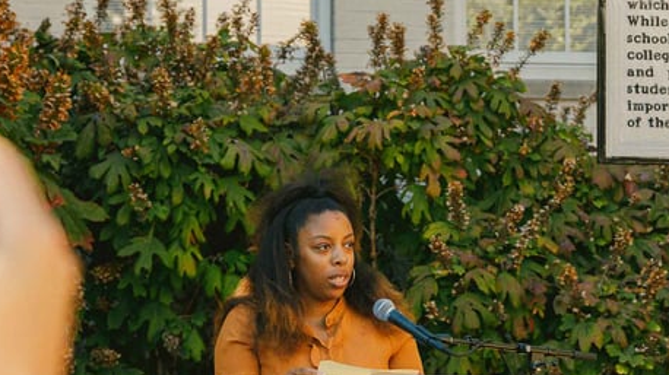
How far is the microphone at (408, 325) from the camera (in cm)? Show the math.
Edges: (375, 299), (446, 353)
Actual size across the view ≈ 25.7 cm
Size in pixels = sqrt((446 - 375)^2 + (353 - 299)^2) = 89 px
Focal length ≈ 1580 px
Depth = focal length * actual size / size in pixels = 1580 * 25.7 / 89 = 456.2 cm
